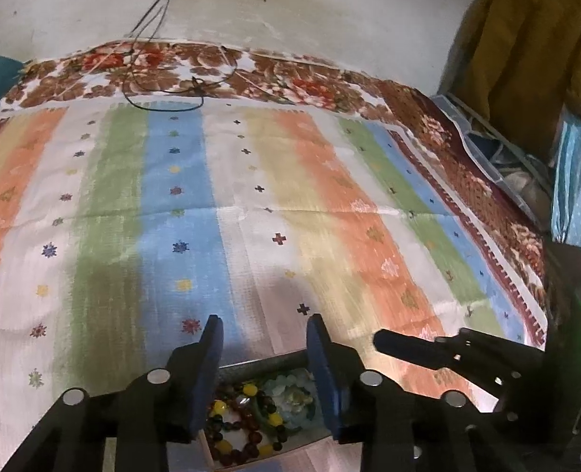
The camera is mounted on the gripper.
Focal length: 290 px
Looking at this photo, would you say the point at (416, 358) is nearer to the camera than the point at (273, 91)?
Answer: Yes.
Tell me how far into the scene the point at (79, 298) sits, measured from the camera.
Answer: 27.0 cm.
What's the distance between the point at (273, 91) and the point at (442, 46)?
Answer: 90.5 cm.
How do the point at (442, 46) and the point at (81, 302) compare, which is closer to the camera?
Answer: The point at (81, 302).
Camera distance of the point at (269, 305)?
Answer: 35.5 cm.
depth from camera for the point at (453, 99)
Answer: 111.7 cm.
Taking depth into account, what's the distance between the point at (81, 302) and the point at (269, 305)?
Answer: 23.4 cm.
